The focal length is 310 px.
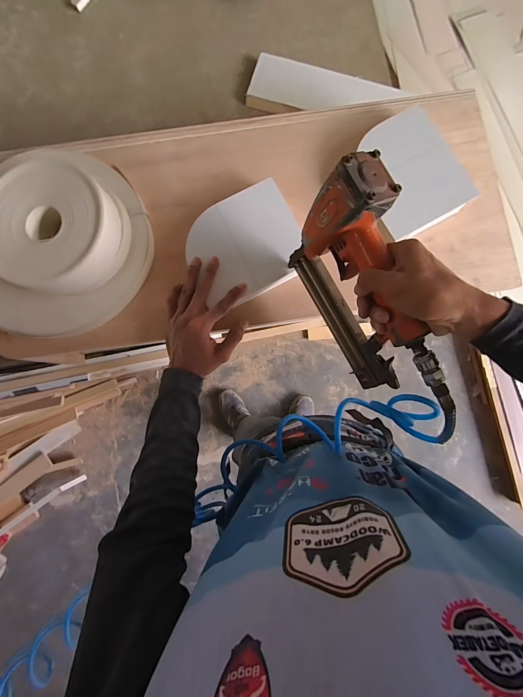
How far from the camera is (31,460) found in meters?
1.297

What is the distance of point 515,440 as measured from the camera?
4.291 feet

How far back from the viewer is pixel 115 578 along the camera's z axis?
1.075 feet

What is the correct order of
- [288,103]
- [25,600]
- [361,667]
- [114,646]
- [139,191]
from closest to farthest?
[361,667], [114,646], [139,191], [288,103], [25,600]

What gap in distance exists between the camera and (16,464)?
1.298 metres

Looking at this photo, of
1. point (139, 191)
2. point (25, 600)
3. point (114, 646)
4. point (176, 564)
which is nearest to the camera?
point (114, 646)

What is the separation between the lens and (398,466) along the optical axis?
1.441ft

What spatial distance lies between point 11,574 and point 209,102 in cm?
187.9

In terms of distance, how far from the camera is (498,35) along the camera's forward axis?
1.468 meters

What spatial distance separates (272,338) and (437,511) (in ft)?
3.633

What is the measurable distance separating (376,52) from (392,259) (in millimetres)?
701

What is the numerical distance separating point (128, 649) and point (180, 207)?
0.547 m

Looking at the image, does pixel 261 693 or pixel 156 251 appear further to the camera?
pixel 156 251

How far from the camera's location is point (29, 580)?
4.265 ft

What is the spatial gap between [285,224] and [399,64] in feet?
5.570

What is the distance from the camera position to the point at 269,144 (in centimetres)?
50.6

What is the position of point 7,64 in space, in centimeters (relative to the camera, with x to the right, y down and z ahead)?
(-55.7, -62.4, 68.0)

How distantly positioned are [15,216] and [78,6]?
2.183 ft

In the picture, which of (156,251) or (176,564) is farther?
(156,251)

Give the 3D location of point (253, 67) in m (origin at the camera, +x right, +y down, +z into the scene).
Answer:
(-0.017, -0.622, 0.686)

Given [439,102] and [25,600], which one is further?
[25,600]

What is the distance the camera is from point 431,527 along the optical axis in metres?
0.288

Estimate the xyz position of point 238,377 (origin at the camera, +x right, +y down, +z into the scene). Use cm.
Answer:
(-10.6, 12.9, 140.4)
